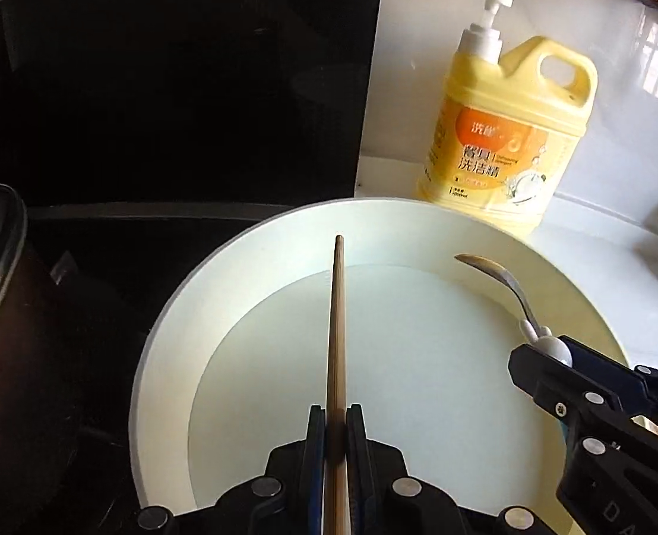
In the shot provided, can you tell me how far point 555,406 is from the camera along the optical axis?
102mm

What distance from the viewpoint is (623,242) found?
1.303 ft

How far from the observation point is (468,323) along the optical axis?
0.810 feet

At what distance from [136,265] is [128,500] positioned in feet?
0.72

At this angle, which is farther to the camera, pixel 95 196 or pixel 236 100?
pixel 95 196

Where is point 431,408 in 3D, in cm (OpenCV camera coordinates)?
(6.2, 8.3, 20.0)

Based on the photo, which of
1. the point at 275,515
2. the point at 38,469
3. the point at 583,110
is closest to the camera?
the point at 275,515

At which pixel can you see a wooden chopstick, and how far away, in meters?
(337, 331), 0.151 meters

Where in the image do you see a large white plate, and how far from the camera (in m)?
(169, 355), 0.170 m

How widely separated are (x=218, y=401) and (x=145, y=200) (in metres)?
0.25

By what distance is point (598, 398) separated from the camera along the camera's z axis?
3.56 inches

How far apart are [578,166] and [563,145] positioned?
0.430 feet

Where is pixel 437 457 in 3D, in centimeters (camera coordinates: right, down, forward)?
(6.2, 10.5, 17.9)

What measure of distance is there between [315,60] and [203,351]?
223mm

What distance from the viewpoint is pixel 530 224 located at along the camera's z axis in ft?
1.11

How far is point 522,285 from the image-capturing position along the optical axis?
243mm

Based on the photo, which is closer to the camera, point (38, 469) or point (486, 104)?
point (38, 469)

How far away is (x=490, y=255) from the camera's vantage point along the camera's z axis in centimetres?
25.1

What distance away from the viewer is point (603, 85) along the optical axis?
280 millimetres
